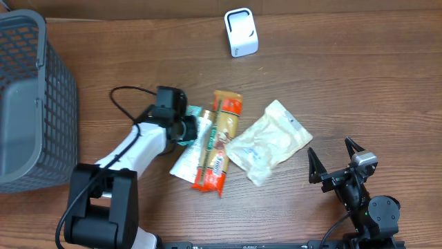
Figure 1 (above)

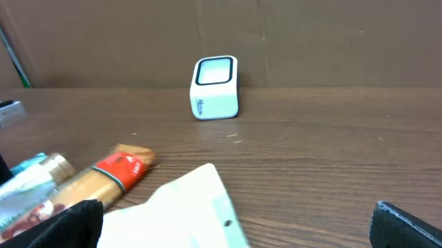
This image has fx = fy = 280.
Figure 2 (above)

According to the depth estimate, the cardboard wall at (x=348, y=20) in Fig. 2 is 0.52 m from the camera.
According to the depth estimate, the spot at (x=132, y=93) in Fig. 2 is 0.74 m from the camera.
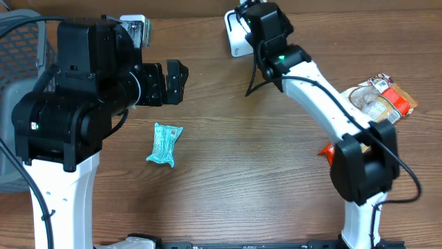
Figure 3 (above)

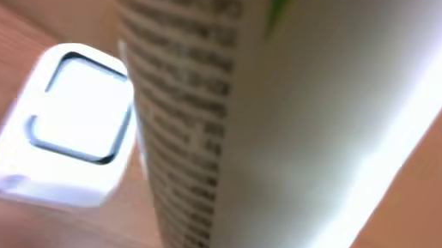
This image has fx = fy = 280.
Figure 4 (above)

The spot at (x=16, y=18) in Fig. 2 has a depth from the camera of 0.86 m.
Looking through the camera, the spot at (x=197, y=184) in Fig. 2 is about 0.36 m away.
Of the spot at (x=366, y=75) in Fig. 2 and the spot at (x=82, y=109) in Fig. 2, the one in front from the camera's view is the spot at (x=366, y=75) in Fig. 2.
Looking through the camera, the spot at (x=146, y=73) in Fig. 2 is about 0.76 m away.
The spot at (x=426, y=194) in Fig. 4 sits 0.39 m from the camera.
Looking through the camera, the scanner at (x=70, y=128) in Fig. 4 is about 0.23 m away.
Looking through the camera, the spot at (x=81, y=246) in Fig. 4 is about 0.26 m away.
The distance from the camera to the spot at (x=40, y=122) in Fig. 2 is 0.66 m.
